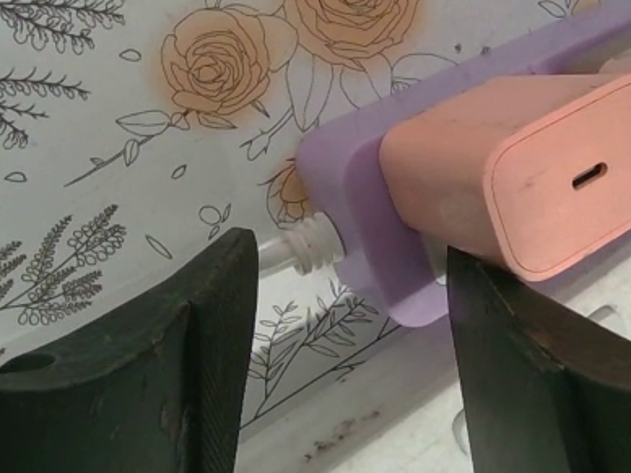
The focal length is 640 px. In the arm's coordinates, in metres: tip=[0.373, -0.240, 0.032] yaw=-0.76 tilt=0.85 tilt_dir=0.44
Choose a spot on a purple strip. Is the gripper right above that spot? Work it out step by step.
Purple strip: at (347, 200)
Spot straight below the gripper: (348, 245)
Gap right in the image ≈ -0.003 m
Gap up in the image ≈ 0.012 m
Image right, in the arm's axes = (cos(yaw), sin(yaw)) = (cos(-0.76), sin(-0.76)) = (0.725, -0.689)
Image up, in the arm's axes = (-sin(yaw), cos(yaw)) = (0.689, 0.725)
Move = gap right * image right + gap up * image up = -0.003 * (0.725, -0.689) + 0.012 * (0.689, 0.725) = (0.006, 0.011) m
Target = tip + move = (0.373, -0.240) + (0.006, 0.011) = (0.379, -0.229) m
Length of the move = sqrt(0.006^2 + 0.011^2) = 0.013 m
Lined up (within 0.02 m)? 0.013 < 0.02, so yes
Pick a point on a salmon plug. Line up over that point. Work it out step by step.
Salmon plug: at (545, 181)
Spot straight below the gripper: (348, 245)
Gap right in the image ≈ 0.017 m
Gap up in the image ≈ 0.020 m
Image right, in the arm's axes = (cos(yaw), sin(yaw)) = (cos(-0.76), sin(-0.76)) = (0.725, -0.689)
Image up, in the arm's axes = (-sin(yaw), cos(yaw)) = (0.689, 0.725)
Move = gap right * image right + gap up * image up = 0.017 * (0.725, -0.689) + 0.020 * (0.689, 0.725) = (0.026, 0.003) m
Target = tip + move = (0.373, -0.240) + (0.026, 0.003) = (0.399, -0.237) m
Length of the move = sqrt(0.026^2 + 0.003^2) = 0.026 m
Lined up to begin with (within 0.02 m)? 0.026 >= 0.02, so no
